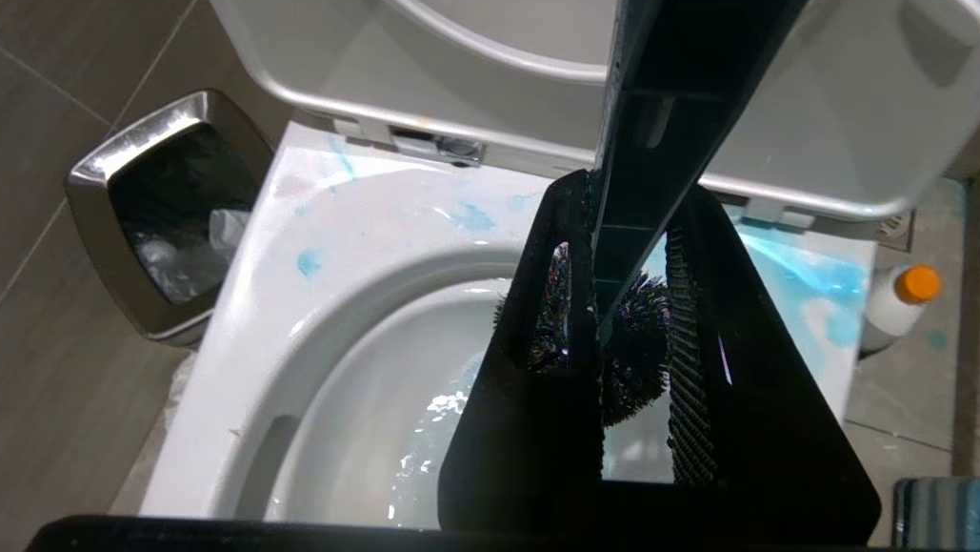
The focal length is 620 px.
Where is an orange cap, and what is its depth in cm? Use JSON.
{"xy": [919, 282], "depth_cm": 54.3}
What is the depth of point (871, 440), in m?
0.73
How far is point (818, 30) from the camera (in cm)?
26.9
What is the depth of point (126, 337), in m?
0.72
